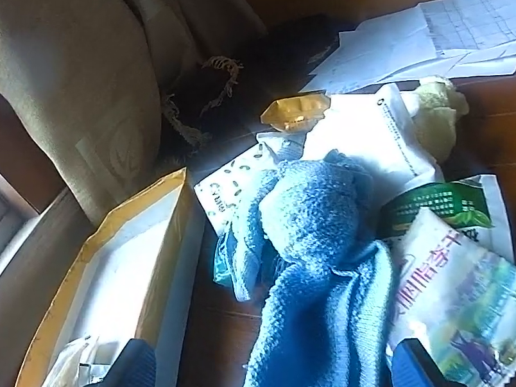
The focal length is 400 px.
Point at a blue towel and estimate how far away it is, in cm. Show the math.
Location: (314, 381)
Opposite edges: (254, 346), (387, 325)
Apparent span = sqrt((387 - 254)^2 + (346 - 325)^2) = 135 px
Physical span ≈ 5.8 cm
Depth = focal length * physical span / apparent span = 400 * 5.8 / 135 = 17.2 cm
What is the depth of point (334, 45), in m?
0.579
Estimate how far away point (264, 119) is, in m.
0.340
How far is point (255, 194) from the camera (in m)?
0.221
